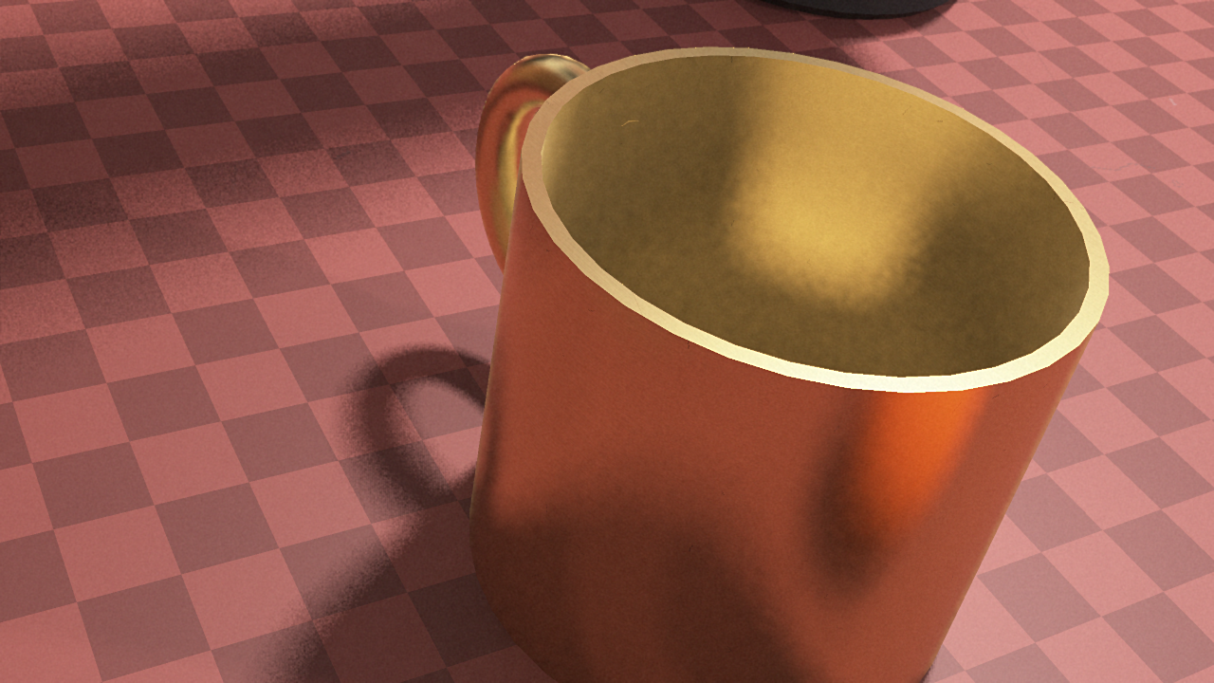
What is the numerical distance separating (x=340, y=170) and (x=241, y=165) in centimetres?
2.3

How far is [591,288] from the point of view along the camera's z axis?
194 mm

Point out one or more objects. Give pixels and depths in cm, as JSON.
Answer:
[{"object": "mug", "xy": [720, 451], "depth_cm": 19.5}]

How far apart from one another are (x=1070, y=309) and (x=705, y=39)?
0.231m

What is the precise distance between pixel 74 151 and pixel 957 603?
0.740 ft

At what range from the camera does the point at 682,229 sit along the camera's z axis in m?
0.274

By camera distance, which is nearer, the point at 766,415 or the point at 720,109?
the point at 766,415

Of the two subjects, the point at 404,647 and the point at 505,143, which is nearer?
the point at 404,647

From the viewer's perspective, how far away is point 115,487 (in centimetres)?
25.7

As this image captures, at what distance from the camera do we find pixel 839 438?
0.190 meters

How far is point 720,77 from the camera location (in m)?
0.253

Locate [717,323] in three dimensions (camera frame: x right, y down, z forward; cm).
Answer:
(2.3, -0.4, 29.1)

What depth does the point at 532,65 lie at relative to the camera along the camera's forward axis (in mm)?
262

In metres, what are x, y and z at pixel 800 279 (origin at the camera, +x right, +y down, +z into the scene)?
(0.038, -0.012, 0.281)

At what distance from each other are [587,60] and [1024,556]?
198 millimetres

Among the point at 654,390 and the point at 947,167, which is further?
the point at 947,167

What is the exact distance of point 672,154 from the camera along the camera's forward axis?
0.261m

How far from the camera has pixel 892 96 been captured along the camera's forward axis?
0.829 feet
